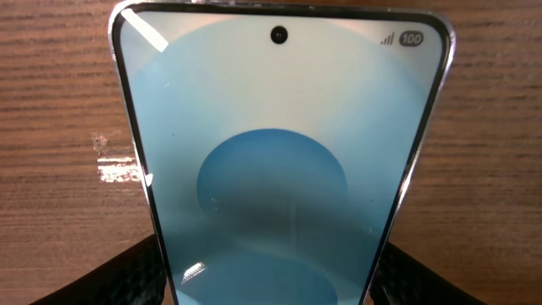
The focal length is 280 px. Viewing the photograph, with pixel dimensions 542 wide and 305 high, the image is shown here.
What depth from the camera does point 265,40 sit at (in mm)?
58

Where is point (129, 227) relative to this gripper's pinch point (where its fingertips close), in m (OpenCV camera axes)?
(-0.050, -0.007, 0.002)

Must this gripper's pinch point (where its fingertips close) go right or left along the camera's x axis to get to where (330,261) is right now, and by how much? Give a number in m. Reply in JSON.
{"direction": "right", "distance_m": 0.019}

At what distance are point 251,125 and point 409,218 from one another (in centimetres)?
6.2

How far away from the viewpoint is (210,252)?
0.282 feet

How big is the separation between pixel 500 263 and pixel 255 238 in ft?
0.30

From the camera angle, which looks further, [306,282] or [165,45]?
[306,282]

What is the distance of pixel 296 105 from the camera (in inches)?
2.52

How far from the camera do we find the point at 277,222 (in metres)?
0.08

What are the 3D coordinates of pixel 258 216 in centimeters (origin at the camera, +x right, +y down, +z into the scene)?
(-0.4, 1.8, 7.9)

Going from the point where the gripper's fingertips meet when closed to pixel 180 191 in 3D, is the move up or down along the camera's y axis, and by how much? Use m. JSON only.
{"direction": "up", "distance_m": 0.023}

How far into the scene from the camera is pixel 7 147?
8.2cm

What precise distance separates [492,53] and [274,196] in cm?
6.3

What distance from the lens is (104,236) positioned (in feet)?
0.33

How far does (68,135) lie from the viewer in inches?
3.11

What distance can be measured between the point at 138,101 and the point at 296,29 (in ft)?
0.13

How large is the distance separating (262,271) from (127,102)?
64 millimetres

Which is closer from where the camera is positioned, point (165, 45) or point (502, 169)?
point (165, 45)

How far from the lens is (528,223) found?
90 mm

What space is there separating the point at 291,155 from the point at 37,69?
6.9cm

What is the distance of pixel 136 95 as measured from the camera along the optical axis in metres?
0.06

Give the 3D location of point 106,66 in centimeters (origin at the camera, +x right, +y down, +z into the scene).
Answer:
(-4.2, -2.2, 6.9)

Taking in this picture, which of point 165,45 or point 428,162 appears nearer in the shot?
point 165,45

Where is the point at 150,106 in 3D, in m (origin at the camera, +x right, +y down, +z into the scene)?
(-0.029, -0.011, 0.065)

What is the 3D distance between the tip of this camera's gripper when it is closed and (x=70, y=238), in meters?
0.07
